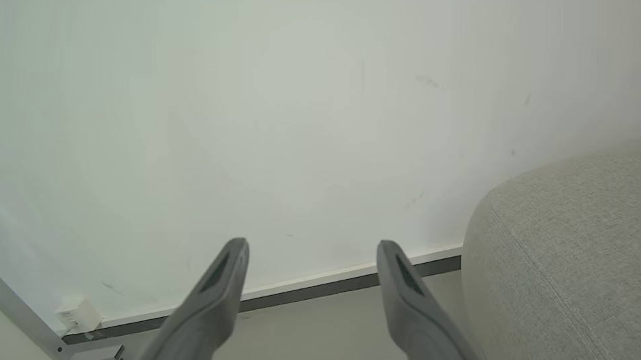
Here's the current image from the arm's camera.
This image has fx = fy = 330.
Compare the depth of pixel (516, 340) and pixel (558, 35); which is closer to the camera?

pixel (516, 340)

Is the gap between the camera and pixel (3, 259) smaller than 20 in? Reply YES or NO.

NO

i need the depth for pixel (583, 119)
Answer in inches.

23.4 in

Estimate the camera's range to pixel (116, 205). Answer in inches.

29.1 in

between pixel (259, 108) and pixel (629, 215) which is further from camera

pixel (259, 108)

